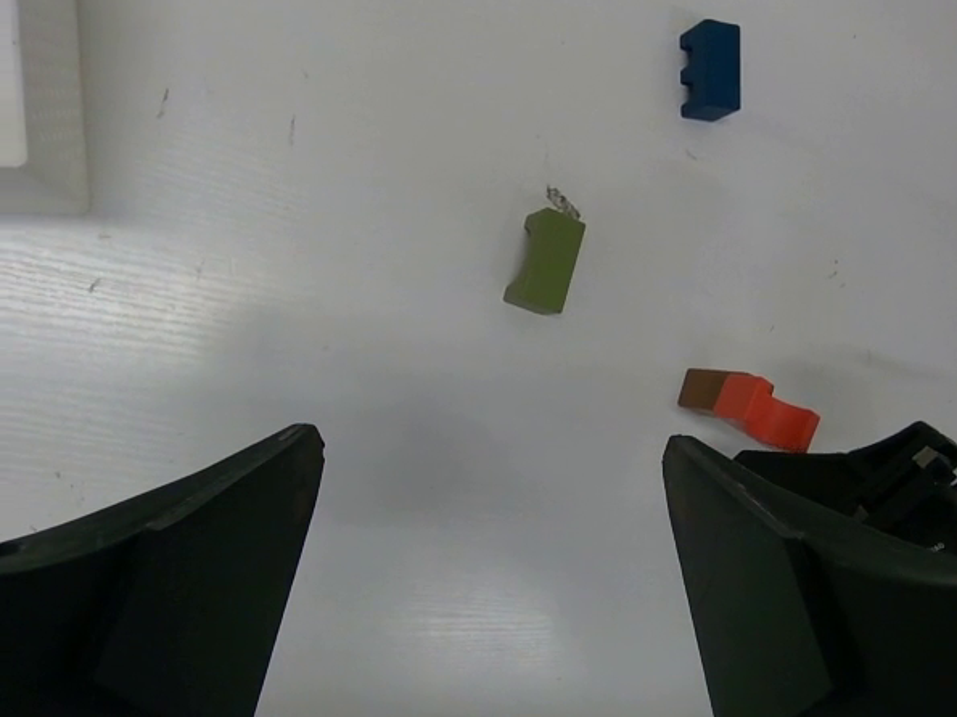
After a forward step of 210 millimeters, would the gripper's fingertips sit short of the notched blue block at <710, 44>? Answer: Yes.
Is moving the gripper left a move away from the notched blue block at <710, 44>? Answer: Yes.
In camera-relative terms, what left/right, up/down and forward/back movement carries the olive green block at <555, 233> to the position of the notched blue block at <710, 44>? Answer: Right by 110 millimeters / up by 141 millimeters / forward by 41 millimeters.
